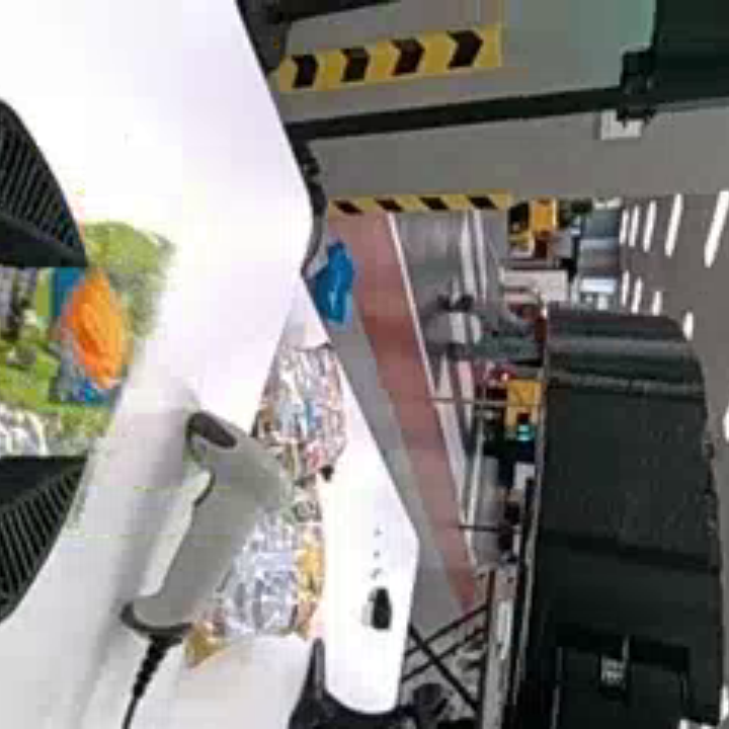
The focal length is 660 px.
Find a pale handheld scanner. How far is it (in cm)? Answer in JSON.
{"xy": [250, 493], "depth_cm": 46.9}
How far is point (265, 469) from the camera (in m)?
0.469
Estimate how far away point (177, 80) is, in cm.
47.1
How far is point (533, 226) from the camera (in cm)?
1037.2
